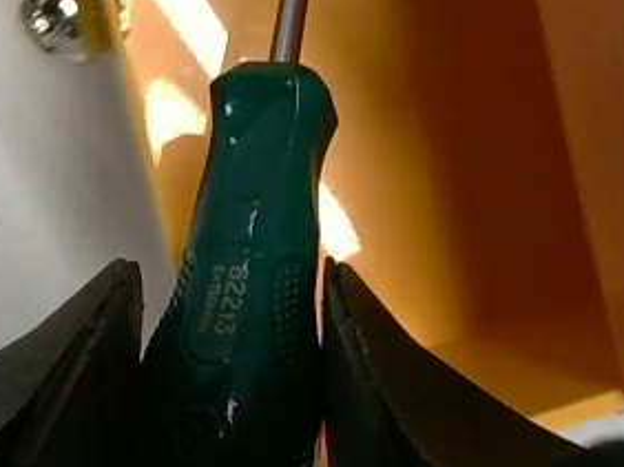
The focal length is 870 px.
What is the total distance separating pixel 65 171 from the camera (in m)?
0.319

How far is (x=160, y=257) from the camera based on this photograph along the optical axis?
326 millimetres

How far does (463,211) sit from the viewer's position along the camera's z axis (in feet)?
0.779

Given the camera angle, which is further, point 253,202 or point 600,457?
point 253,202

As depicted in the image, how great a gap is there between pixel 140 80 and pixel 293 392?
12.2 cm

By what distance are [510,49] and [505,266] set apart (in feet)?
0.194

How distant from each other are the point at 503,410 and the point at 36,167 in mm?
262

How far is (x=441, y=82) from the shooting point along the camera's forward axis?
234 millimetres

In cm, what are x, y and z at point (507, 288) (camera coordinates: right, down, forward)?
(5.4, 1.5, 24.2)

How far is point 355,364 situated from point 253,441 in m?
0.027

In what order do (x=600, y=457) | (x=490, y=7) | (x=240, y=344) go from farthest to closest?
(x=490, y=7), (x=240, y=344), (x=600, y=457)

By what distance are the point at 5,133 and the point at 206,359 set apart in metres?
0.222

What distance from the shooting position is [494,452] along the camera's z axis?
7.4cm

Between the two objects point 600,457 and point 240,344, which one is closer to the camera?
point 600,457

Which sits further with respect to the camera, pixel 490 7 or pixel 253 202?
pixel 490 7

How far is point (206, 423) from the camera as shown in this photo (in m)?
0.120

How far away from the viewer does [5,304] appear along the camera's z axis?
316 millimetres

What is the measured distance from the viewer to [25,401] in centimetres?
8.5

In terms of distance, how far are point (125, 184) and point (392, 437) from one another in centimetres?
25.9

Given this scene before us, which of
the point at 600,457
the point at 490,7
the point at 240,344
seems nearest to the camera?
the point at 600,457

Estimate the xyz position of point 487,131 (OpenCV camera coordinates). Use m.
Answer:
(0.047, -0.028, 0.237)

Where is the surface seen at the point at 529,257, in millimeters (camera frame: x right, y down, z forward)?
(60, 6, 242)

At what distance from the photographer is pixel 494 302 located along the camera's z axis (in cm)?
24.2
